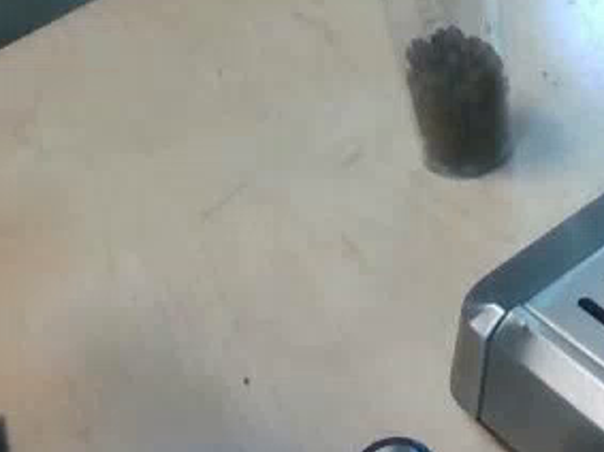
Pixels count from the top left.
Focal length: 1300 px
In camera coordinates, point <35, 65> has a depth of 67.8 centimeters.
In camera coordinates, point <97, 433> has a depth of 48.8 centimeters.
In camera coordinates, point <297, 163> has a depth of 57.7 centimeters.
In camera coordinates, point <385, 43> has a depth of 62.9 centimeters.
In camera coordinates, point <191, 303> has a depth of 52.7 centimeters.
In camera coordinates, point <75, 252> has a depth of 56.4 centimeters.
